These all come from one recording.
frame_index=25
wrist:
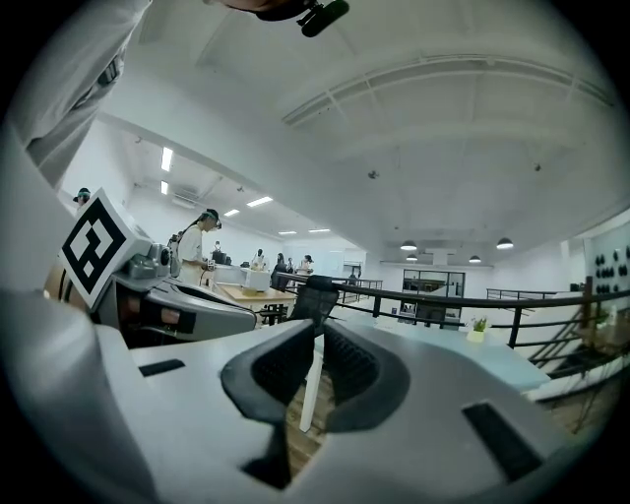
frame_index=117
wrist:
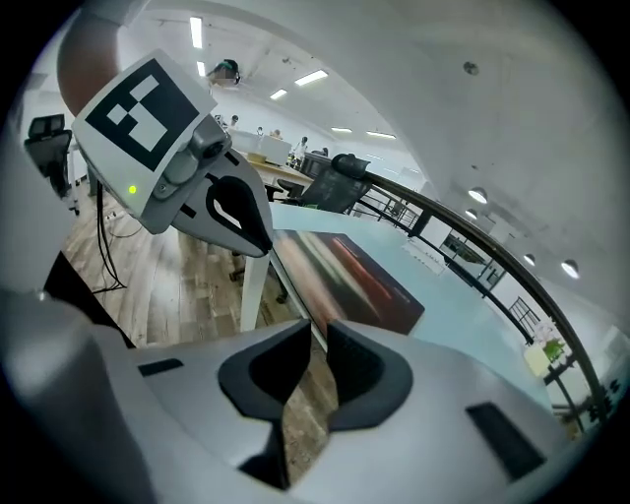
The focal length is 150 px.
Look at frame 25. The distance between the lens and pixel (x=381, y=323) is 1.0 m.
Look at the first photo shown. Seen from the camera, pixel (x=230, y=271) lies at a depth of 1.8 m.
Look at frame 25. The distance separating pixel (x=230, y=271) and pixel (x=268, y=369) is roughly 2.1 m.
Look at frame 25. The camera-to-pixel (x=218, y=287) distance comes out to 1.5 m.
